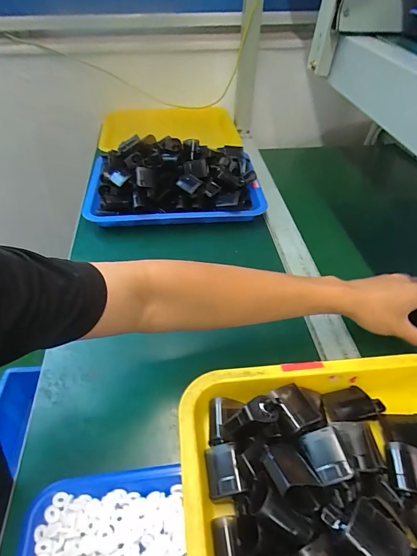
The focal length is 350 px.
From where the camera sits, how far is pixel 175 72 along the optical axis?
3.095 ft

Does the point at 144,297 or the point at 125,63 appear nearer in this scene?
the point at 144,297

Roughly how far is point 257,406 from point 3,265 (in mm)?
234

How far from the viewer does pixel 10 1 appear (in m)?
0.73

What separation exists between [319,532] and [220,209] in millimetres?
479

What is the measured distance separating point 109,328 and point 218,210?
0.35 meters

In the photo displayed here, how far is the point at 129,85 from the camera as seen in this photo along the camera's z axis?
3.162 ft

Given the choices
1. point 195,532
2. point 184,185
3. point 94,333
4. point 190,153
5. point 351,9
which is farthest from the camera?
point 190,153

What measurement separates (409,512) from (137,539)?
0.23 meters

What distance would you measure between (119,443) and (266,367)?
178 millimetres

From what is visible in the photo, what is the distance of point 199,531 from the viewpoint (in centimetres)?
26.2

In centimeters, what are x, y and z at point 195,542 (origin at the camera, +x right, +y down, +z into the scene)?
(-1.0, 19.3, 25.8)

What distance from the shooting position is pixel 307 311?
41.4cm

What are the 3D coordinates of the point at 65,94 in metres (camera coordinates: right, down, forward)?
(-0.365, -0.467, 0.900)

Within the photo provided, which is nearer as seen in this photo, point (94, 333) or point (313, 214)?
point (94, 333)

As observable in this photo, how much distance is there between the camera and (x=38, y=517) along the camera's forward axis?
306 mm

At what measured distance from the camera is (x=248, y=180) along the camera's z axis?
0.69 metres

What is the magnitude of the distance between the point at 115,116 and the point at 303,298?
0.76 m

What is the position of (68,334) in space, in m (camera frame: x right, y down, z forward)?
(-0.120, 0.049, 0.304)

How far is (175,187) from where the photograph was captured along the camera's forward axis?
634 mm

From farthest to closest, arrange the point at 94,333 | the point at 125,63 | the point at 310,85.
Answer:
the point at 310,85
the point at 125,63
the point at 94,333

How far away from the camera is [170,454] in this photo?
36.9 centimetres

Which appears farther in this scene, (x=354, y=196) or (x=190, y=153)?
(x=354, y=196)
